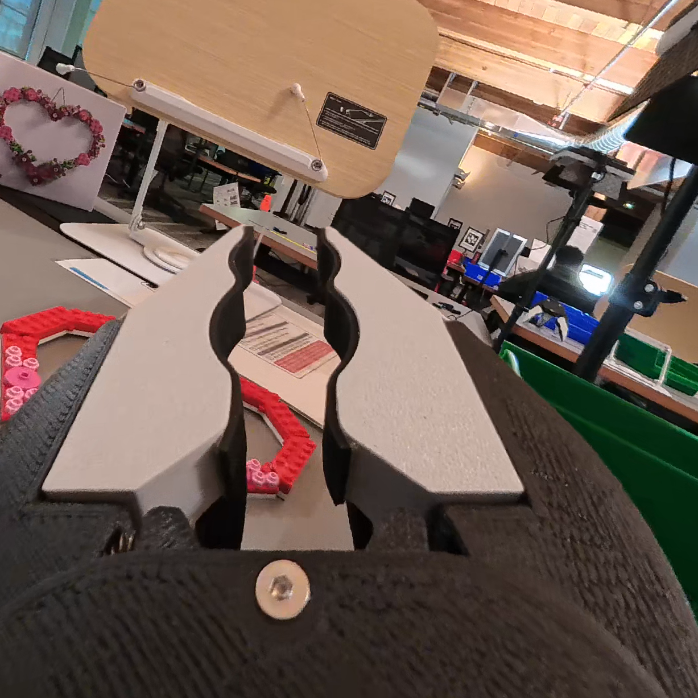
Q1. Say which is more distant from the camera: the wooden book stand seen at 260,39 or the spot at pixel 603,80.
A1. The spot at pixel 603,80

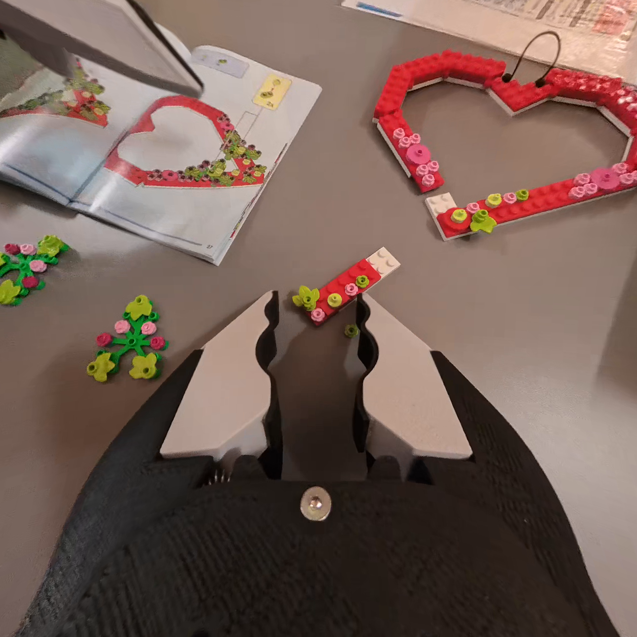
Q2. Say which is more distant from the camera: the short red segment seen at 339,290 or the open booklet seen at 172,155.
A2. The open booklet

